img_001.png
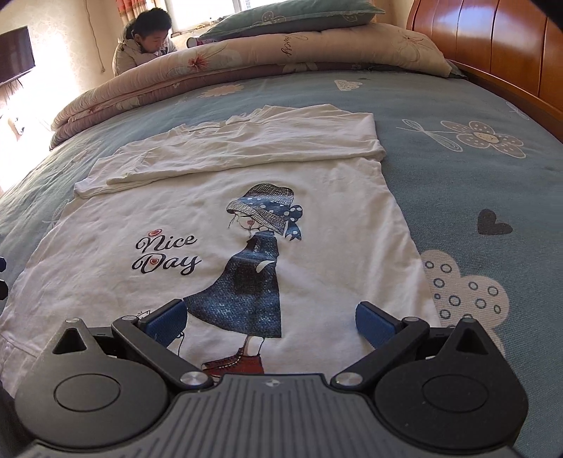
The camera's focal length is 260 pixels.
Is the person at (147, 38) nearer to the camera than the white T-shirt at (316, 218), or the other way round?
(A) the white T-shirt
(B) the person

A

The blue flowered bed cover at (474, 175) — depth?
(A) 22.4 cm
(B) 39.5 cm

A

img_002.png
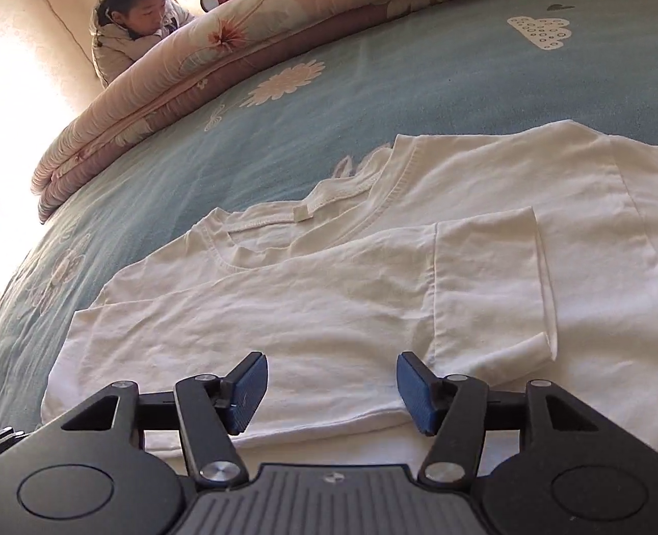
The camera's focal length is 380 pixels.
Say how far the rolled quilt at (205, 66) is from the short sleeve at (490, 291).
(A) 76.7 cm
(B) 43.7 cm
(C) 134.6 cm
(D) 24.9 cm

A

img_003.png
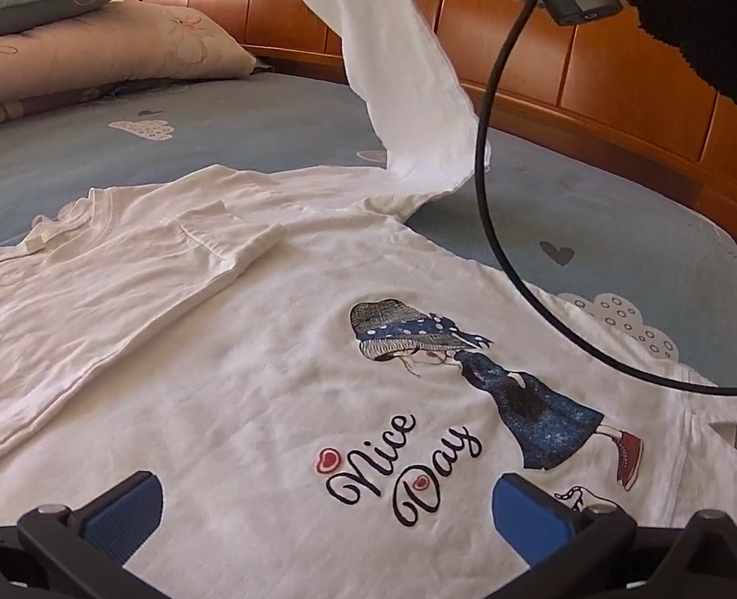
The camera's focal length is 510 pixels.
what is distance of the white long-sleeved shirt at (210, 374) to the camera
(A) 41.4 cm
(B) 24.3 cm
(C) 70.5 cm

B

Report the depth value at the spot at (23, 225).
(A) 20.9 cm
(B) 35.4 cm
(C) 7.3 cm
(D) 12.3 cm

B

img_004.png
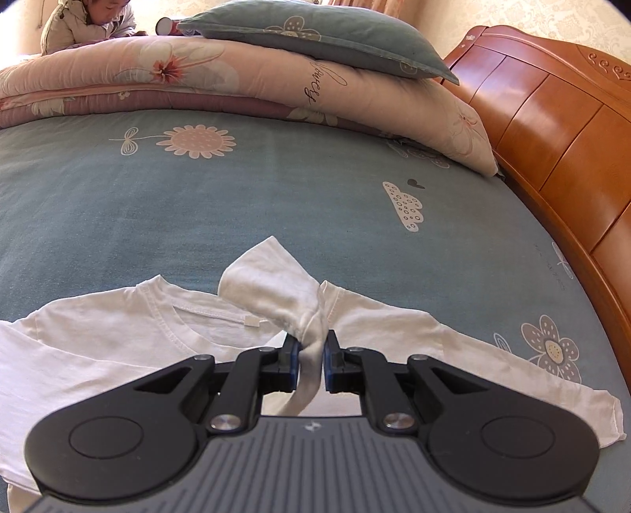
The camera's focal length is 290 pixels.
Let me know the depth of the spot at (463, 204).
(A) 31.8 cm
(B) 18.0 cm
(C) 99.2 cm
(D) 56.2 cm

D

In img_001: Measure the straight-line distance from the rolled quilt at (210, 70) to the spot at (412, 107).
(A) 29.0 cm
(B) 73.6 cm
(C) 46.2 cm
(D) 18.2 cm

B

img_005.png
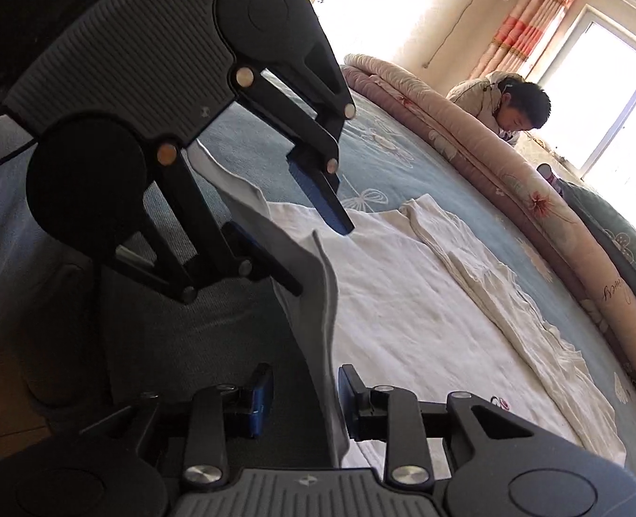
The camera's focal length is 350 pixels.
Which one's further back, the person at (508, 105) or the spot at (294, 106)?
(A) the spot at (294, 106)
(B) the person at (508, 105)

B

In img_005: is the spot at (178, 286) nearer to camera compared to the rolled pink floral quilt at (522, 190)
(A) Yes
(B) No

A

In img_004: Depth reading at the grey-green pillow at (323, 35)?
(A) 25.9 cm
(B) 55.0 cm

B

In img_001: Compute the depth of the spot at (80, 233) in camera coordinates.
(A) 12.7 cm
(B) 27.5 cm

B

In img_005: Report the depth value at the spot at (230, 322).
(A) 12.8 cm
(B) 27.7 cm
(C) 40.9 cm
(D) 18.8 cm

D

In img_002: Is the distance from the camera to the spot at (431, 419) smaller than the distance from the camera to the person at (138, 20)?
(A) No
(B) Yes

B

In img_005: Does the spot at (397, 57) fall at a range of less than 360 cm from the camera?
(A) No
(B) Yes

B

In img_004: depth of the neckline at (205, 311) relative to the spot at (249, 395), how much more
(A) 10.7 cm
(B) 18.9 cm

B

